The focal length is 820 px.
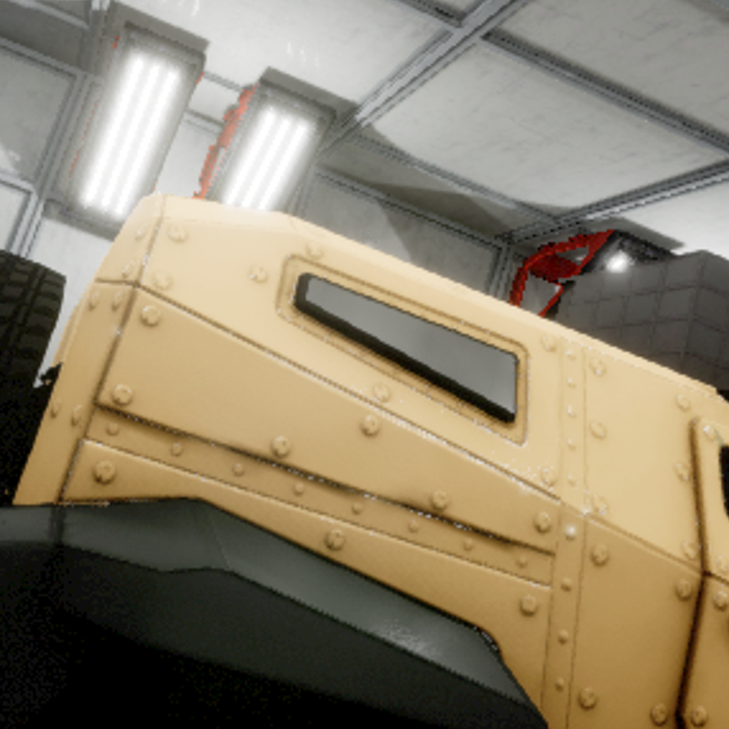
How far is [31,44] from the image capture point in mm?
5998

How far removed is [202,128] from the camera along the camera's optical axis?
655 cm

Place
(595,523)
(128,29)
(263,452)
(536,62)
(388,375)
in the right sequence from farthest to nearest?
(128,29)
(536,62)
(595,523)
(388,375)
(263,452)

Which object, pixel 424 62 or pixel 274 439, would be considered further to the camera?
pixel 424 62

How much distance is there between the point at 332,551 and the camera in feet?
6.34

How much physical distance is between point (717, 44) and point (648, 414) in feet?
8.58

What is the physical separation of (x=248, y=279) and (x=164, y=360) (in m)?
0.29

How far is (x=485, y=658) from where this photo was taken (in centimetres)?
190

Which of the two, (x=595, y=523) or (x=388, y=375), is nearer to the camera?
(x=388, y=375)

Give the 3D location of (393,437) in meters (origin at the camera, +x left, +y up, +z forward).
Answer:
(-0.05, -0.16, 2.00)

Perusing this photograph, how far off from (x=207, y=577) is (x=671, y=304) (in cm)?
232

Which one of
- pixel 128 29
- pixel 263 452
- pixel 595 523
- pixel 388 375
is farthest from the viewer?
pixel 128 29

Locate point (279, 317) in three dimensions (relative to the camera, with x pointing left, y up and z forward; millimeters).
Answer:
(214, 117, 1932)

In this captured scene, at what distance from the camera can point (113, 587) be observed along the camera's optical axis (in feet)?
4.86

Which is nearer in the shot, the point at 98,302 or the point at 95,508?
the point at 95,508

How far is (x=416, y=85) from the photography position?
203 inches

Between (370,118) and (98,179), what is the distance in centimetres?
207

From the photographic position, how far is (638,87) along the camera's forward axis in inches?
187

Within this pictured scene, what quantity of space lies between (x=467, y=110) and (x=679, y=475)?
3611 millimetres

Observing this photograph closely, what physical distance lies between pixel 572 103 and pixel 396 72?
1076 mm

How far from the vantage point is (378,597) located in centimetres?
188

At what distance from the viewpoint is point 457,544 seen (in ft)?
6.80

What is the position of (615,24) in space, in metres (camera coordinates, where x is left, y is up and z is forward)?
(-1.23, 1.73, 4.21)
